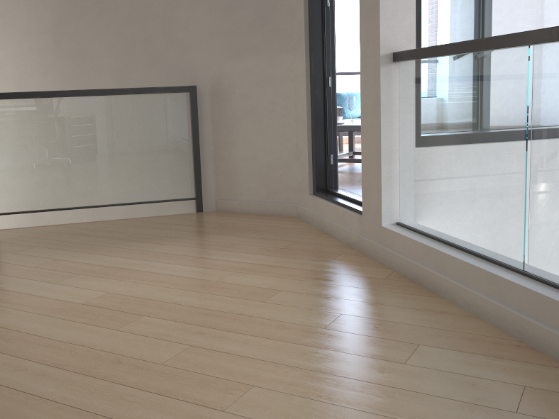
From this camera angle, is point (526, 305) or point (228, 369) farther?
point (526, 305)

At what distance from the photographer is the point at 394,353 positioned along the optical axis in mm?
2236

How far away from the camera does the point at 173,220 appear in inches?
185

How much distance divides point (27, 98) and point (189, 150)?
1297 millimetres

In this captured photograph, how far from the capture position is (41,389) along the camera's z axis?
79.5 inches

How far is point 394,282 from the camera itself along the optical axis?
120 inches

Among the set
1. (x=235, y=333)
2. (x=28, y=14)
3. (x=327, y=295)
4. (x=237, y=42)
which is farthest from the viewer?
(x=28, y=14)

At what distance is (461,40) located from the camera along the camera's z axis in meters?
3.51

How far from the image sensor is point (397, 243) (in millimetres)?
3209

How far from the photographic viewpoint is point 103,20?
5.26 m

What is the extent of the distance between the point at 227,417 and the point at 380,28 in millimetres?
2136

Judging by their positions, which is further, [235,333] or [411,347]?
[235,333]

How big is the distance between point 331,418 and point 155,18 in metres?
4.02

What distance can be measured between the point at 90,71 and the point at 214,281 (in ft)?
10.1

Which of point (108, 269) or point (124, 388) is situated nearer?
point (124, 388)

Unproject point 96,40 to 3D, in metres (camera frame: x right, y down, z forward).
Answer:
(-1.58, -1.46, 5.34)

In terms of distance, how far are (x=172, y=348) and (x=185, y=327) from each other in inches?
8.4

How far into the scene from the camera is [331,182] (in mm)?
4407

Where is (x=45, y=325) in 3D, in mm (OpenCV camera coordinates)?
(-970, 483, 2589)

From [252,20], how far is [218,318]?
2706 millimetres

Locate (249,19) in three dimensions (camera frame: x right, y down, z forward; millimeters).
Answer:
(-223, -1408, 4613)

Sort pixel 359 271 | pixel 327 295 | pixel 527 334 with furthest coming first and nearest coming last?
pixel 359 271 → pixel 327 295 → pixel 527 334

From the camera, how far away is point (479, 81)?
2.59m
